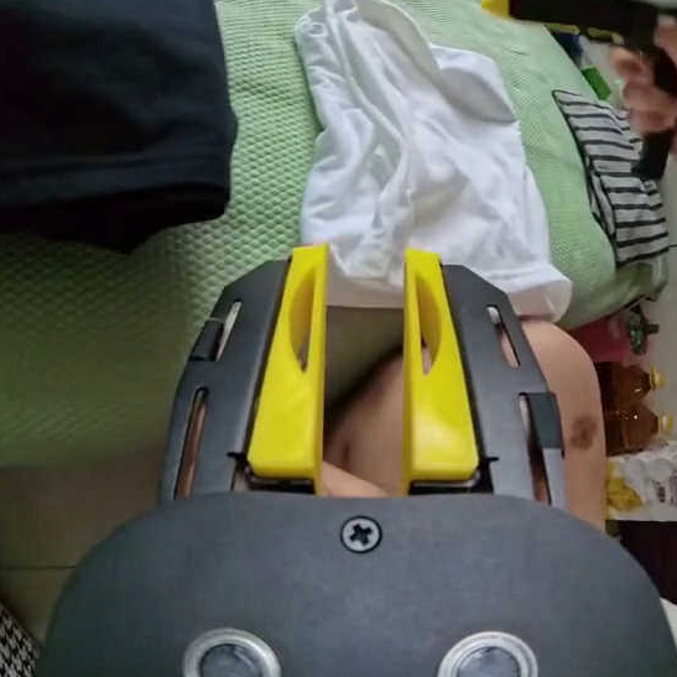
**Question:** Compute the depth of the point at x=343, y=202 in camera coordinates.
**Answer:** 23 cm

**Question:** Tell me the distance from the camera to the point at x=145, y=296.
**Answer:** 19 cm

**Question:** Does the point at x=586, y=213 appear deeper in the image than the point at x=441, y=176? Return a boolean.
**Answer:** true

**Question:** distance from camera to the point at x=141, y=60?
**Answer:** 12 cm

**Question:** Is it the point at x=327, y=92 or the point at x=616, y=238 that's farther from the camera?
**Answer:** the point at x=616, y=238

**Question:** What distance is there between the point at x=616, y=238 and the point at x=586, y=213?
**Answer:** 10 cm

